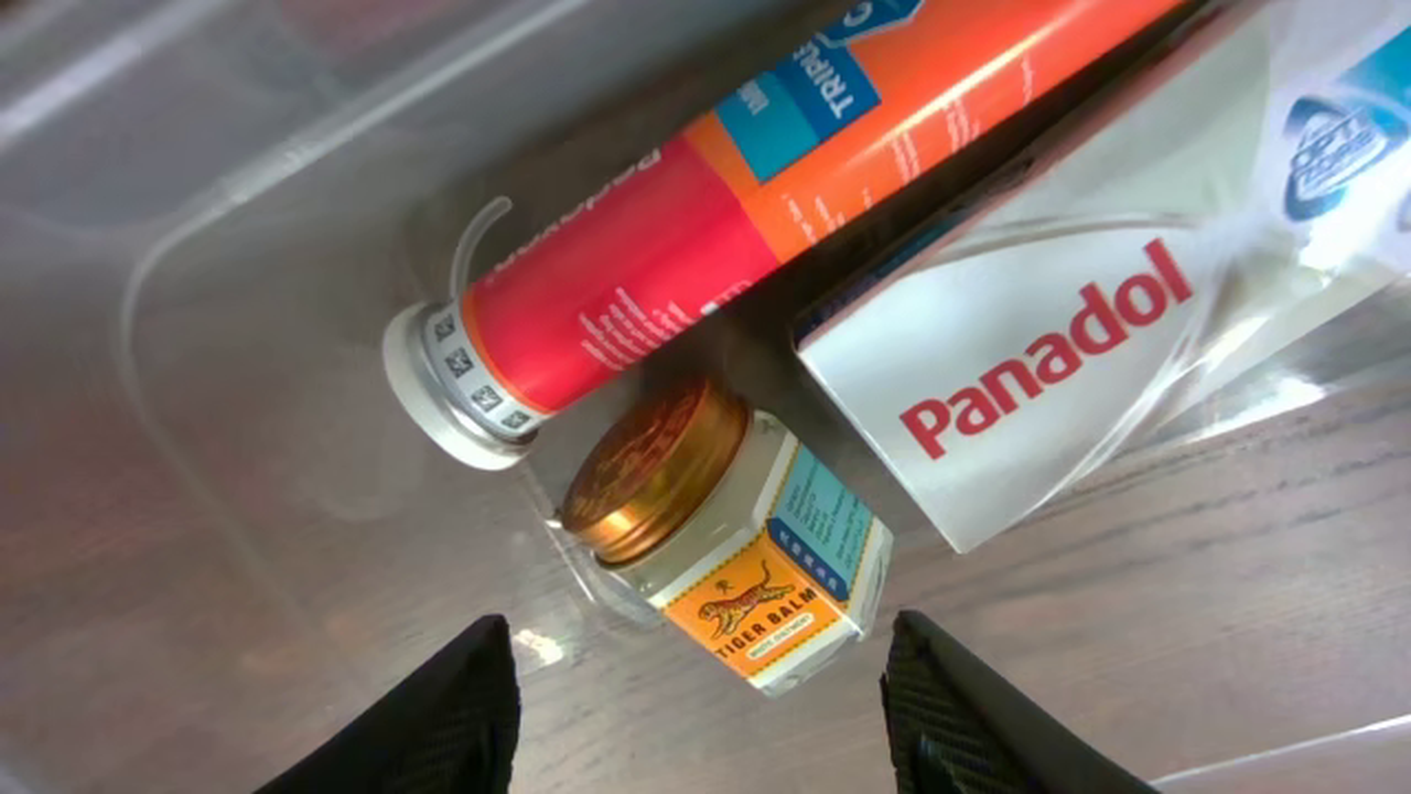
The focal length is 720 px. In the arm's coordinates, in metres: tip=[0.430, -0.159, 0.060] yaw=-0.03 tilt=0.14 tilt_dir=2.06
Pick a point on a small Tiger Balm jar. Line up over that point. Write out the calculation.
Small Tiger Balm jar: pixel (739, 541)
Where the gripper would land: (711, 558)
Error right in the image ~ 0.005 m
Error up in the image ~ 0.003 m
Image right, in the arm's axes = (cos(yaw), sin(yaw)) = (cos(-0.03), sin(-0.03)) = (1.000, -0.030)
Image up, in the arm's axes = (-sin(yaw), cos(yaw)) = (0.030, 1.000)
Move = error right * image right + error up * image up = 0.005 * (1.000, -0.030) + 0.003 * (0.030, 1.000) = (0.005, 0.003) m
Goal = tip + move = (0.430, -0.159) + (0.005, 0.003) = (0.435, -0.156) m
Length of the move = sqrt(0.005**2 + 0.003**2) = 0.006 m
Lined up already (within 0.02 m)? 0.006 < 0.02, so yes
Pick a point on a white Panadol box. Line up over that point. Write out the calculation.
White Panadol box: pixel (1059, 356)
Where the gripper would land: (711, 558)
Error right in the image ~ 0.055 m
Error up in the image ~ 0.032 m
Image right, in the arm's axes = (cos(yaw), sin(yaw)) = (cos(-0.03), sin(-0.03)) = (1.000, -0.030)
Image up, in the arm's axes = (-sin(yaw), cos(yaw)) = (0.030, 1.000)
Move = error right * image right + error up * image up = 0.055 * (1.000, -0.030) + 0.032 * (0.030, 1.000) = (0.056, 0.030) m
Goal = tip + move = (0.430, -0.159) + (0.056, 0.030) = (0.486, -0.129) m
Length of the move = sqrt(0.056**2 + 0.030**2) = 0.064 m
Lined up already (within 0.02 m)? 0.064 >= 0.02, so no
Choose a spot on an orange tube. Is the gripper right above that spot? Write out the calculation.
Orange tube: pixel (816, 195)
Where the gripper would land: (711, 558)
Error right in the image ~ 0.014 m
Error up in the image ~ 0.056 m
Image right, in the arm's axes = (cos(yaw), sin(yaw)) = (cos(-0.03), sin(-0.03)) = (1.000, -0.030)
Image up, in the arm's axes = (-sin(yaw), cos(yaw)) = (0.030, 1.000)
Move = error right * image right + error up * image up = 0.014 * (1.000, -0.030) + 0.056 * (0.030, 1.000) = (0.016, 0.056) m
Goal = tip + move = (0.430, -0.159) + (0.016, 0.056) = (0.446, -0.103) m
Length of the move = sqrt(0.016**2 + 0.056**2) = 0.058 m
Lined up (within 0.02 m)? 0.058 >= 0.02, so no
